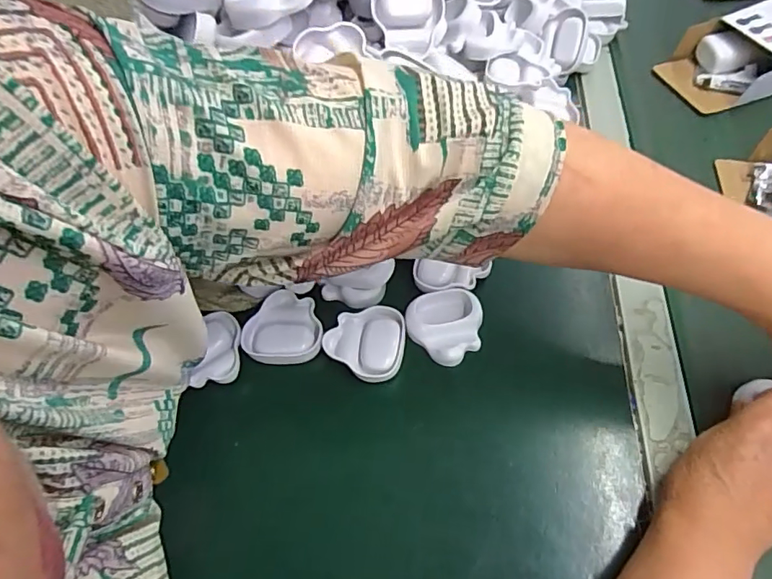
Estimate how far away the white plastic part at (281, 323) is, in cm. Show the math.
Opposite edges: (241, 329), (322, 328)
Actual size ≈ 6.7 cm
Apparent size = √((322 − 241)² + (329 − 328)²) = 81 px
Focal length ≈ 500 px
Distance = focal length × actual size / apparent size = 500 × 6.7 / 81 = 41.4 cm
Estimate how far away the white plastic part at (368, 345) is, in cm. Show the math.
Opposite edges: (321, 344), (405, 344)
Actual size ≈ 6.8 cm
Apparent size = 405 − 321 = 84 px
Distance = focal length × actual size / apparent size = 500 × 6.8 / 84 = 40.5 cm
